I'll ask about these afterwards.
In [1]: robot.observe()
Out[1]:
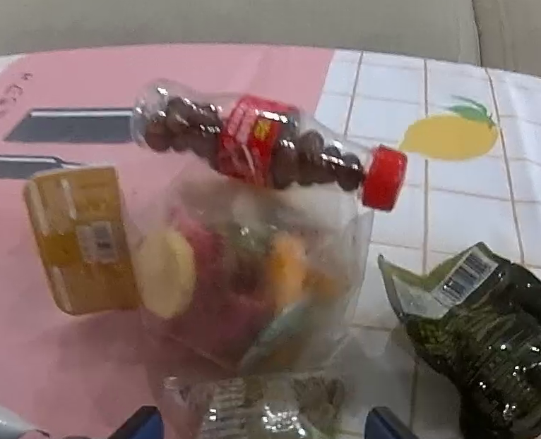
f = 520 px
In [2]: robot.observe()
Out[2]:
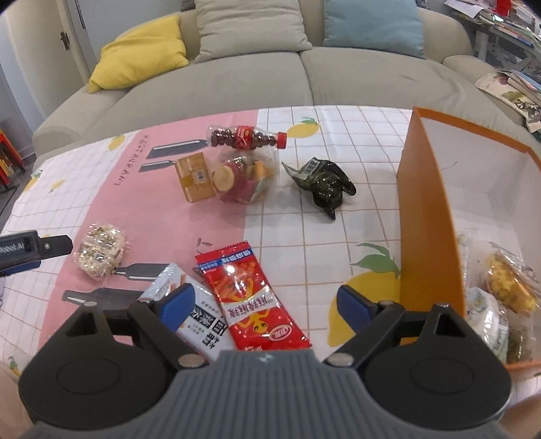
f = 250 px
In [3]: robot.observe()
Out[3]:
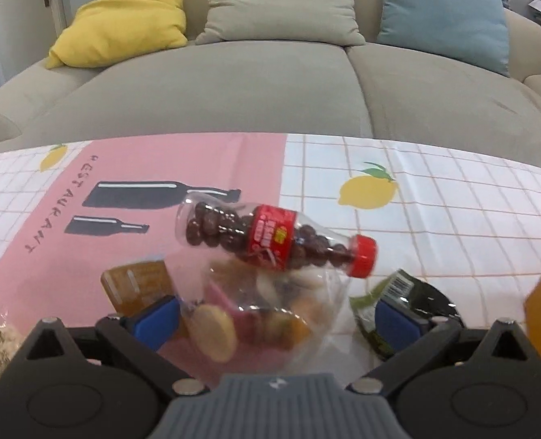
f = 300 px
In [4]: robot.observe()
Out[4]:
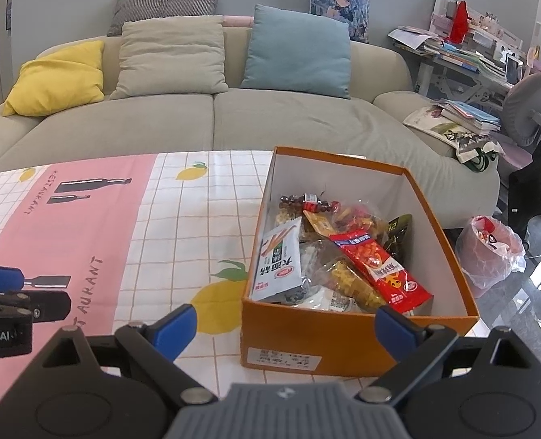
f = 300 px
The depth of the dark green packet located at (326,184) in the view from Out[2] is twelve inches.
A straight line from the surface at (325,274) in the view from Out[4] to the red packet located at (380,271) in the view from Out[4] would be three inches long.
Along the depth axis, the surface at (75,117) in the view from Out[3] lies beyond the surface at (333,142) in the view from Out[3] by five inches.
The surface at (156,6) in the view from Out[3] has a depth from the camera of twenty-eight inches.
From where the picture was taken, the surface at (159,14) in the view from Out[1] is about nineteen inches away.
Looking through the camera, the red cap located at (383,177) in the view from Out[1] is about seven inches away.
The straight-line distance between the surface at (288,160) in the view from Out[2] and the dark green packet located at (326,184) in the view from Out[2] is four inches.
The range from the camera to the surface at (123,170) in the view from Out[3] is thirteen inches.
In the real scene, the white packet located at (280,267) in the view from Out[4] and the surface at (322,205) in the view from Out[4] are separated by six inches, point to point.
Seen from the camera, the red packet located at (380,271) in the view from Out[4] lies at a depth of fourteen inches.
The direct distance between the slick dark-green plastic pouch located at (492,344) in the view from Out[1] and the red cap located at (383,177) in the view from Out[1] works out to three inches.
